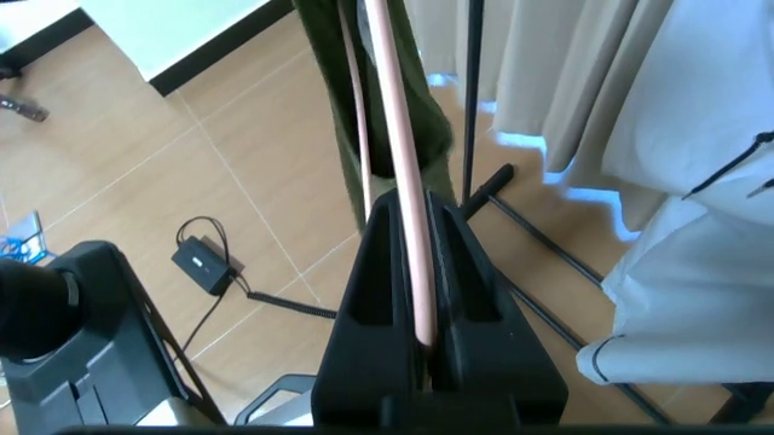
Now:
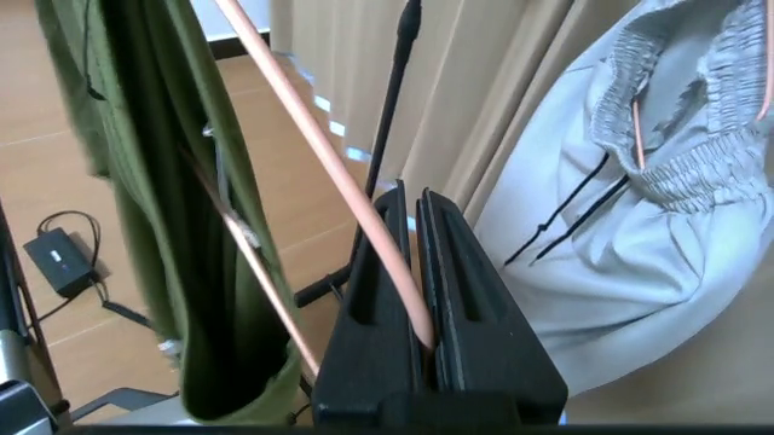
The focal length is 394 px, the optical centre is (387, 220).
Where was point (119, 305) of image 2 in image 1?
[260, 293]
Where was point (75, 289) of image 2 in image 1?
[221, 287]
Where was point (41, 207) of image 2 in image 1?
[174, 219]
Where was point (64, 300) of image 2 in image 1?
[216, 298]
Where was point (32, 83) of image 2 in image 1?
[128, 110]
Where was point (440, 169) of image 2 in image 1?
[546, 74]
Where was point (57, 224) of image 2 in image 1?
[189, 232]
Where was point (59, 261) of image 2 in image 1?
[201, 266]
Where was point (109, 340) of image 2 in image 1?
[262, 326]
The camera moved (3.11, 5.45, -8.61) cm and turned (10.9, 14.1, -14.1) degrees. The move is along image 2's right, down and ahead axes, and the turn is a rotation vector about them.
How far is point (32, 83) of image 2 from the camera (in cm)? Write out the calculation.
In image 1: (128, 110)
Lens distortion: too large to triangulate
Depth by eye ≈ 147.6 cm
